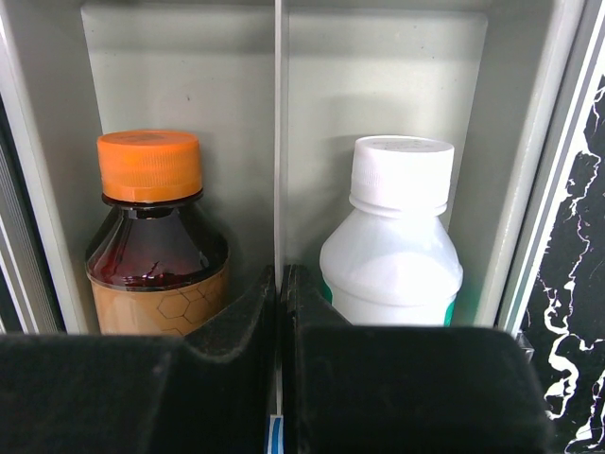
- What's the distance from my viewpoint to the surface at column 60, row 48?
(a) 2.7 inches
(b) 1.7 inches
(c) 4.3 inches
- c
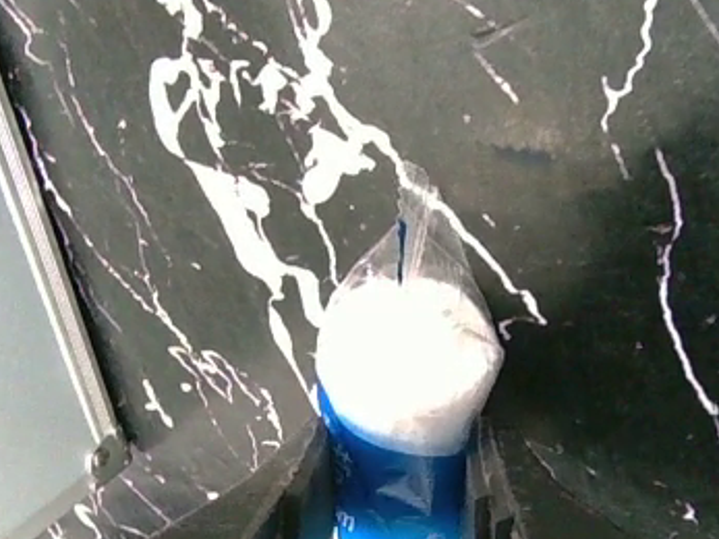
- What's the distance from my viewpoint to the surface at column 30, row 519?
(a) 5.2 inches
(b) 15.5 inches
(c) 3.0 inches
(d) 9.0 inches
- d
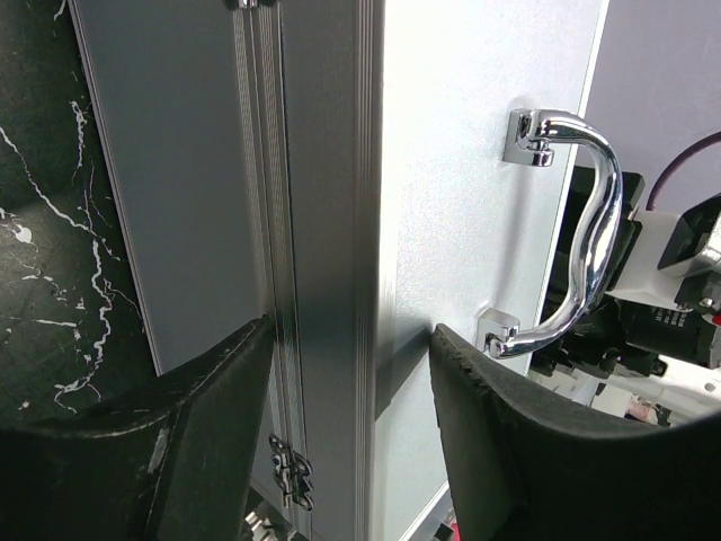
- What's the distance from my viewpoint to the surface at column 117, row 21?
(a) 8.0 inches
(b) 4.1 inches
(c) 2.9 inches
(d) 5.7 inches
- d
